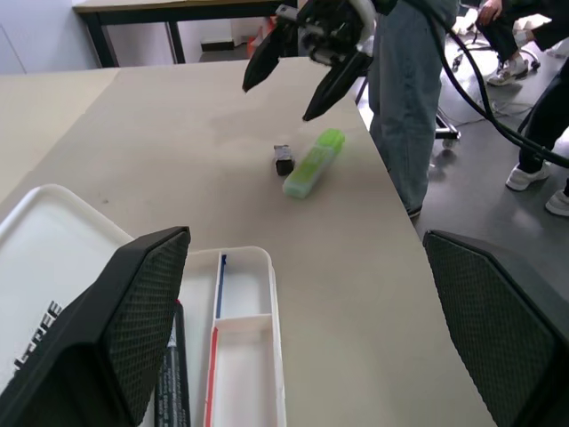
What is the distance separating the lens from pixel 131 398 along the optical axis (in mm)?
65

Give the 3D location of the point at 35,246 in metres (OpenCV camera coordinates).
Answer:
(-0.129, 0.016, 0.181)

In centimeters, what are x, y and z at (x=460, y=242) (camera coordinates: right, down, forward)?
(4.3, 0.6, 8.5)

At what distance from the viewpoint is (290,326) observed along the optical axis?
23.3 cm

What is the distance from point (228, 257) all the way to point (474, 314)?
0.687 feet

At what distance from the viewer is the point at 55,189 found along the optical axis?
7.99 inches

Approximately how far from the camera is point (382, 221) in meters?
0.312

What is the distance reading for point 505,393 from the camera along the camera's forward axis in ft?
0.222

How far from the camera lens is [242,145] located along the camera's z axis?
1.382ft

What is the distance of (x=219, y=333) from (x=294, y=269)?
76mm

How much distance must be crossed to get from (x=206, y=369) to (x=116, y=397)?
16.1cm

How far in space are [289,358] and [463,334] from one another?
0.496 ft

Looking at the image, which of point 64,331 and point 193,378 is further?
point 193,378

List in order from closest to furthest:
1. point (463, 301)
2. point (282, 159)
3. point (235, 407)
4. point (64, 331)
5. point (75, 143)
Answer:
1. point (64, 331)
2. point (463, 301)
3. point (235, 407)
4. point (282, 159)
5. point (75, 143)

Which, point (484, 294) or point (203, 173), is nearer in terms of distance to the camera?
point (484, 294)

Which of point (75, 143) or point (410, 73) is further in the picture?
point (410, 73)

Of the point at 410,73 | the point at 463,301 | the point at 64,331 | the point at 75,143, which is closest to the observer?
the point at 64,331

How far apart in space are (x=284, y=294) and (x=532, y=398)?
0.646 feet

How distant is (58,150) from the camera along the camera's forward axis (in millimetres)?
440

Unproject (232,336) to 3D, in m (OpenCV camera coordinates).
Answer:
(-0.033, 0.078, 0.225)

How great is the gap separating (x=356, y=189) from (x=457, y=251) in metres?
0.268

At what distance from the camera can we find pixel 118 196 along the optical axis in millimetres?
359

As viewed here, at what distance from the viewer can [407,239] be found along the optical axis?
0.292 metres
